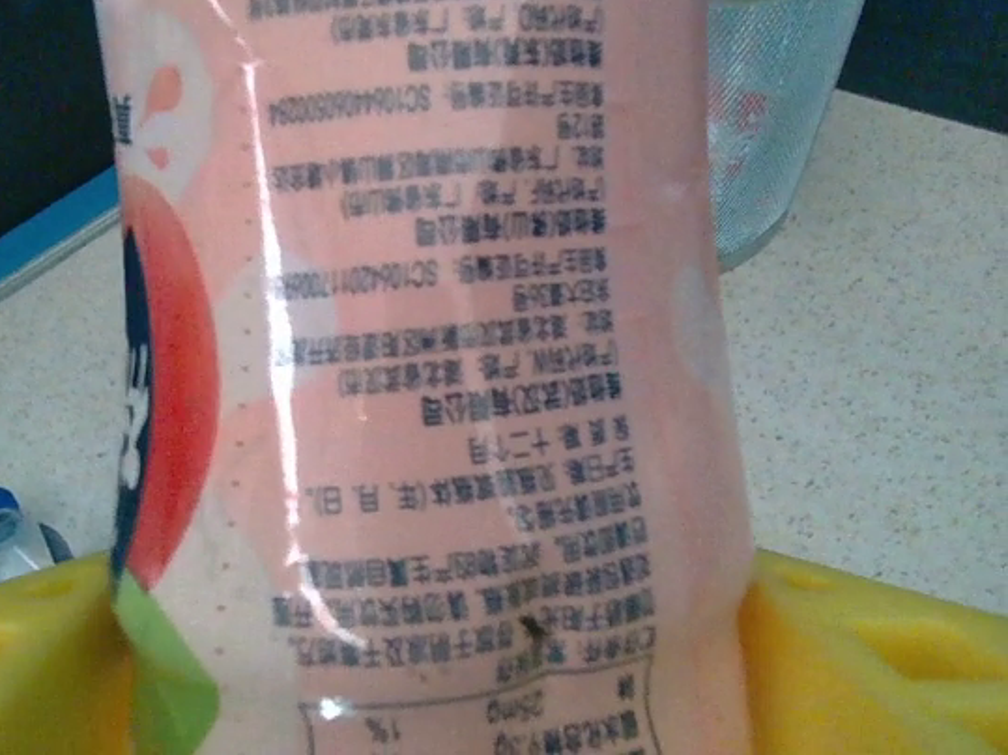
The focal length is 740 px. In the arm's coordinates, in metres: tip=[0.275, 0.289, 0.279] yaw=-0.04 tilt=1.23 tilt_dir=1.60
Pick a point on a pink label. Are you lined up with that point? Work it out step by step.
Pink label: pixel (429, 326)
Going straight down, the gripper lands at: (423, 585)
Error right in the picture ~ 0.009 m
Error up in the picture ~ 0.001 m
Picture right, in the arm's axes = (cos(yaw), sin(yaw)) = (cos(-0.04), sin(-0.04)) = (0.999, -0.040)
Picture up, in the arm's axes = (-sin(yaw), cos(yaw)) = (0.040, 0.999)
Move = error right * picture right + error up * picture up = 0.009 * (0.999, -0.040) + 0.001 * (0.040, 0.999) = (0.009, 0.001) m
New position = tip + move = (0.275, 0.289) + (0.009, 0.001) = (0.284, 0.290) m
Length of the move = sqrt(0.009**2 + 0.001**2) = 0.009 m
Lined up (within 0.02 m)? 0.009 < 0.02, so yes
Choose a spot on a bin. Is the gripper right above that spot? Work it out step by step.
Bin: pixel (784, 83)
Going straight down, the gripper lands at: (423, 585)
Error right in the picture ~ 0.161 m
Error up in the picture ~ 0.293 m
Picture right, in the arm's axes = (cos(yaw), sin(yaw)) = (cos(-0.04), sin(-0.04)) = (0.999, -0.040)
Picture up, in the arm's axes = (-sin(yaw), cos(yaw)) = (0.040, 0.999)
Move = error right * picture right + error up * picture up = 0.161 * (0.999, -0.040) + 0.293 * (0.040, 0.999) = (0.173, 0.286) m
New position = tip + move = (0.275, 0.289) + (0.173, 0.286) = (0.448, 0.575) m
Length of the move = sqrt(0.173**2 + 0.286**2) = 0.334 m
Lined up (within 0.02 m)? 0.334 >= 0.02, so no
